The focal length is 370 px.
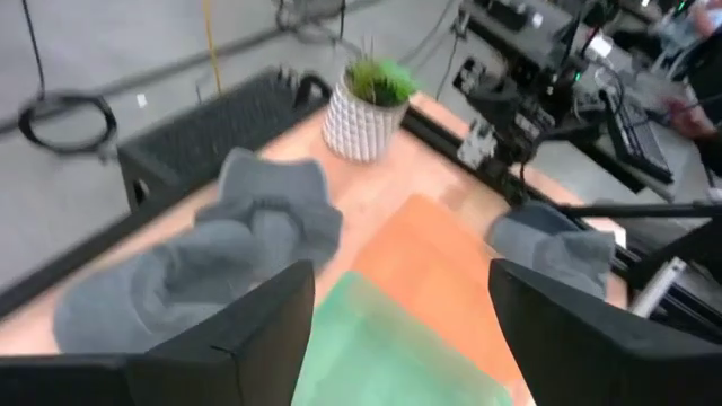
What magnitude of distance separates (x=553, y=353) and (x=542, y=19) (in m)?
1.417

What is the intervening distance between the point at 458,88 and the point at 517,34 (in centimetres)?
61.5

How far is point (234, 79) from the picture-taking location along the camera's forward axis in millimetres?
2106

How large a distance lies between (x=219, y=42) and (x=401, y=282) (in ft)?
7.460

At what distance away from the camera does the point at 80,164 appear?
57.83 inches

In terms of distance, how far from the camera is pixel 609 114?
3.516 ft

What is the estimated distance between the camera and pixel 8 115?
148.2cm

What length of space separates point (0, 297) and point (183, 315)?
0.182 metres

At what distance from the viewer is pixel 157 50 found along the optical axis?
79.58 inches

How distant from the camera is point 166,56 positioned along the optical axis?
2.015 meters

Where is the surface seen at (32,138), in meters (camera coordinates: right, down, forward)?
(-1.316, -0.272, 1.432)

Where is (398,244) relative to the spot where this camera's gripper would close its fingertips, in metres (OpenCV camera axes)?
(0.048, 0.043, 0.498)

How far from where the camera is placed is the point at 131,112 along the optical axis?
5.569 feet

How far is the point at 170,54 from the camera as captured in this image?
80.45 inches

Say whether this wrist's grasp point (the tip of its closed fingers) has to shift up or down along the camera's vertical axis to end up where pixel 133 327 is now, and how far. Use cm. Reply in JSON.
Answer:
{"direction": "down", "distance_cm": 10.1}

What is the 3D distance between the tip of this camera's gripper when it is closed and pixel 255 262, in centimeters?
38.5

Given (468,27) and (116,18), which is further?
(116,18)

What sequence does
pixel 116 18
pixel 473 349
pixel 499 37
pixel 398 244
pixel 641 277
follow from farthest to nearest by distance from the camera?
pixel 116 18 → pixel 499 37 → pixel 641 277 → pixel 398 244 → pixel 473 349

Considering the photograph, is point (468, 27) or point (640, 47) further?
point (640, 47)

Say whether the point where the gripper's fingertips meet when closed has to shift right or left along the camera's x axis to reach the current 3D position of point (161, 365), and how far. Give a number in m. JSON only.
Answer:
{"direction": "left", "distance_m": 0.033}

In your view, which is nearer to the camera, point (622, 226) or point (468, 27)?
point (622, 226)

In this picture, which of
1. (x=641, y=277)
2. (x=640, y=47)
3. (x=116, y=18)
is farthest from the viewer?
(x=640, y=47)

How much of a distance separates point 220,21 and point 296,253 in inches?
97.03

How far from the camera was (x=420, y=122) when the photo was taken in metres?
0.834

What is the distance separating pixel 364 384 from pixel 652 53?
3.485 meters

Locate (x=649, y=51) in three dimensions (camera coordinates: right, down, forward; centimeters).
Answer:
(219.2, -119.5, 277.5)

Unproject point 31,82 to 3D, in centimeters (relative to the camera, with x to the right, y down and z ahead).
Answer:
(-148.3, -55.2, 161.1)
